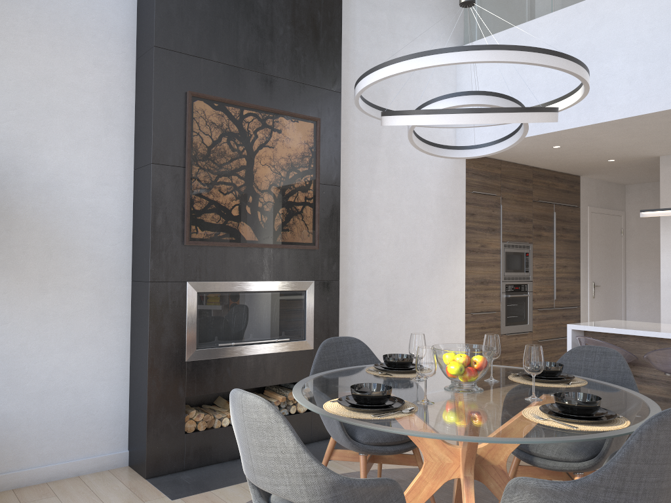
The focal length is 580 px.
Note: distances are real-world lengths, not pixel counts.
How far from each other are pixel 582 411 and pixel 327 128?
3.01 meters

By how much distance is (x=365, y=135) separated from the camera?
512cm

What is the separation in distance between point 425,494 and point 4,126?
305 centimetres

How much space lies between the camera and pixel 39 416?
3.47 m

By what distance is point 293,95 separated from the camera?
4264mm

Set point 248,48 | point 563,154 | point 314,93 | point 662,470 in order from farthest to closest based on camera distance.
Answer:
point 563,154
point 314,93
point 248,48
point 662,470

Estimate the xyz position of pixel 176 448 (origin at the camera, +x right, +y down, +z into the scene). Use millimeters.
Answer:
(-1002, 1242, 3666)

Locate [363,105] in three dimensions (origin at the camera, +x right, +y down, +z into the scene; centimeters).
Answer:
(13, -69, 274)

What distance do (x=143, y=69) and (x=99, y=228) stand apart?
107cm

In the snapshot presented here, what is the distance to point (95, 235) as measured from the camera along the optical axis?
369 centimetres

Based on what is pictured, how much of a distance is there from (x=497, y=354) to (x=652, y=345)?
2517mm

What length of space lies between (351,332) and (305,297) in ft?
2.76

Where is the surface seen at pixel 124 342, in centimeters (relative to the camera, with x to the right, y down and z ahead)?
(-137, 60, 379)

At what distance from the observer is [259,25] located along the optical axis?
409 centimetres

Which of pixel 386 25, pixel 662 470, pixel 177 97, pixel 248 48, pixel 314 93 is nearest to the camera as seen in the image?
pixel 662 470

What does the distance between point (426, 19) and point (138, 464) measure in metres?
4.62

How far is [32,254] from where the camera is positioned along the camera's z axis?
11.4 ft

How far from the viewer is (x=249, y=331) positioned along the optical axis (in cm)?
402

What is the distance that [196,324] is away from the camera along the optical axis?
12.4ft

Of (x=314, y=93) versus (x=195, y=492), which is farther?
(x=314, y=93)

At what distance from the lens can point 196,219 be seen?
12.3ft

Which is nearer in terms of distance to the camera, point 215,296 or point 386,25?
point 215,296

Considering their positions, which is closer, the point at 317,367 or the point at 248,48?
the point at 317,367
